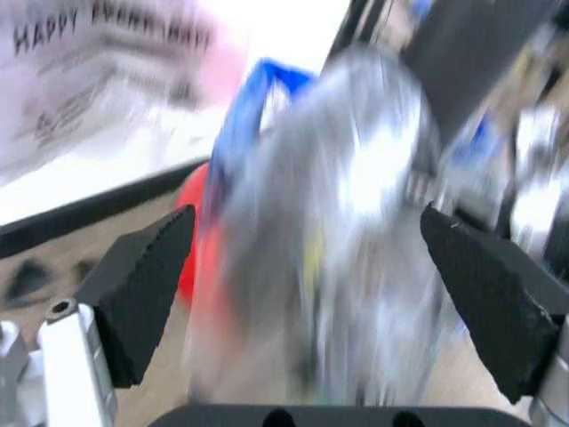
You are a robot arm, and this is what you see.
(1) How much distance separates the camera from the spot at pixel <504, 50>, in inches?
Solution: Its depth is about 23.8 inches.
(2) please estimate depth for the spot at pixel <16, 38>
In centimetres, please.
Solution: Somewhere near 23.7 centimetres.
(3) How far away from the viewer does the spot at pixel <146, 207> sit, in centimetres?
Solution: I'd estimate 58.0 centimetres.
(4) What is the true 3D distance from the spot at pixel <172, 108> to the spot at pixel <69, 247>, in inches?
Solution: They're about 10.3 inches apart.
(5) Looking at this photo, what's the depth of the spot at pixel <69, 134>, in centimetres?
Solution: Depth: 31.8 centimetres.
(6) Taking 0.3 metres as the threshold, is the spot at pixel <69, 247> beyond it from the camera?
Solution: Yep.
